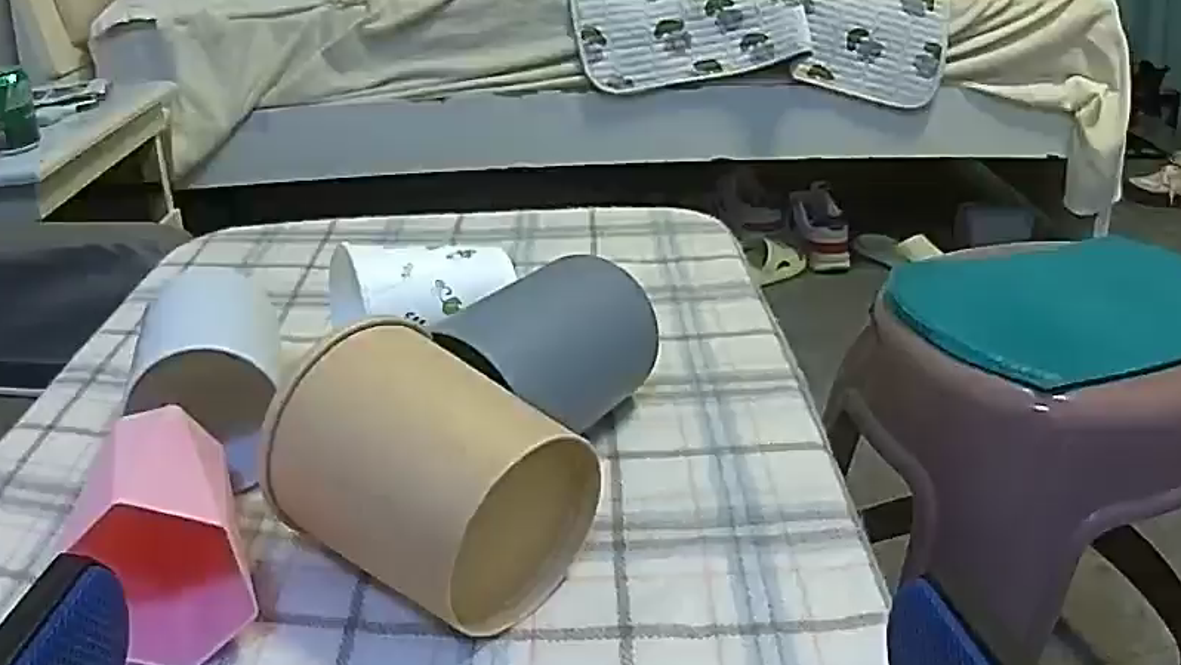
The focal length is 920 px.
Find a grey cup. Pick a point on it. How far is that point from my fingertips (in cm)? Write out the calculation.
Where the fingertips would meet: pixel (519, 553), depth ≈ 12.9 cm
Grey cup: pixel (560, 338), depth ≈ 35.9 cm
Ahead = object depth - fingertip depth = 35.9 - 12.9 = 23.0 cm
Right of the fingertips ≈ 1.8 cm
Down from the fingertips ≈ -2.2 cm
Total distance = √(ahead² + right² + down²) = √(23.0² + 1.8² + (-2.2)²) = 23.2 cm
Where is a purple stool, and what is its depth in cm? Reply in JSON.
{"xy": [1055, 405], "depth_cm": 47.6}
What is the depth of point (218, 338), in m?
0.357
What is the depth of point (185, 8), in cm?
154.4
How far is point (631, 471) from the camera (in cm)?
37.2
